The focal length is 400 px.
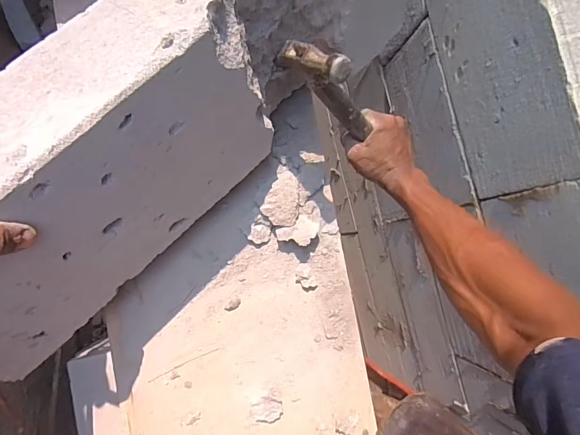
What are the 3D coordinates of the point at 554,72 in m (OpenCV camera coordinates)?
(0.290, -0.158, 0.448)

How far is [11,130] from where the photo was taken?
0.890 feet

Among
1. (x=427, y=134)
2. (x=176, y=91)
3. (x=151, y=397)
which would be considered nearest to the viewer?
(x=176, y=91)

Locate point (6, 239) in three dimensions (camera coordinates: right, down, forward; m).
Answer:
(-0.190, 0.015, 0.261)

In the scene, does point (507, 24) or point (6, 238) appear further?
point (507, 24)

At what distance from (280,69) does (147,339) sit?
34.4 cm

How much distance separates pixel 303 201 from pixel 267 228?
57 mm

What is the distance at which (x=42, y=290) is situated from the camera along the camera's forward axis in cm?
34.3

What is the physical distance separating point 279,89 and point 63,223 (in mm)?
281

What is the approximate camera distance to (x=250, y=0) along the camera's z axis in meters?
0.350

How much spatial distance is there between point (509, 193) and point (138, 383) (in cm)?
53.5

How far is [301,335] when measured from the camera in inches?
19.75

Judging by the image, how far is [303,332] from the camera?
503 millimetres

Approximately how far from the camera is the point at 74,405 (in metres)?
1.383

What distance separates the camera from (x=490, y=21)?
51.7 centimetres

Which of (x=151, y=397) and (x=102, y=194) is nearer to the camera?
(x=102, y=194)

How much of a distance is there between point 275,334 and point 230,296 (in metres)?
0.073

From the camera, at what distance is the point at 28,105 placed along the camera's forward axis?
0.913 feet

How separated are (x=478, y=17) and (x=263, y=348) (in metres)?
0.511

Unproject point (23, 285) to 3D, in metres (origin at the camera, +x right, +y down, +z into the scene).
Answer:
(-0.219, 0.056, 0.322)

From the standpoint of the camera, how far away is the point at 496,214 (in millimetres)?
588

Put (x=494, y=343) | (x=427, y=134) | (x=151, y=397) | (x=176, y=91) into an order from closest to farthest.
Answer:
(x=176, y=91) < (x=494, y=343) < (x=151, y=397) < (x=427, y=134)

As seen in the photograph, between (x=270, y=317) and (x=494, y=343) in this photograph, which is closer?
(x=494, y=343)
